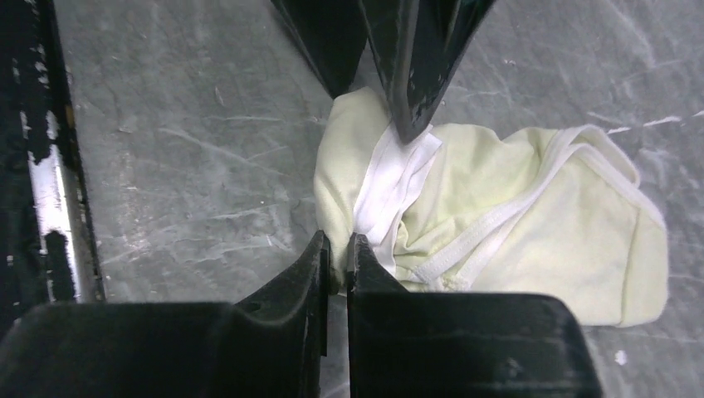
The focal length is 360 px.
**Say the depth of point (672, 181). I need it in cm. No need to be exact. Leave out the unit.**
21

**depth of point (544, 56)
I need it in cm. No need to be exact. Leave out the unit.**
20

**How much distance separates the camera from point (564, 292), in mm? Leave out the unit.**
168

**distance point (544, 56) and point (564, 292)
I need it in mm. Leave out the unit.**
128

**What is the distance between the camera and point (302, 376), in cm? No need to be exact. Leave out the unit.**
6

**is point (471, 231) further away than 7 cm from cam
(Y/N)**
Y

